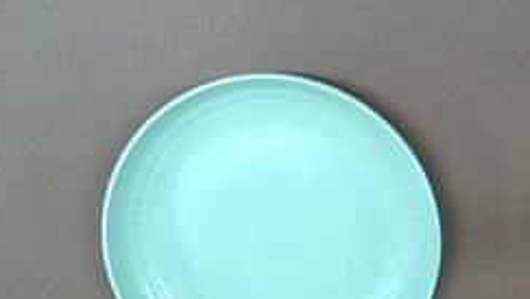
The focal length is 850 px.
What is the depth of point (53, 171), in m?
0.514
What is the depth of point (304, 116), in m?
0.491
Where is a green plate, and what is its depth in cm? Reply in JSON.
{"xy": [273, 225], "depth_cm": 51.5}
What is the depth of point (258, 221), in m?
0.515
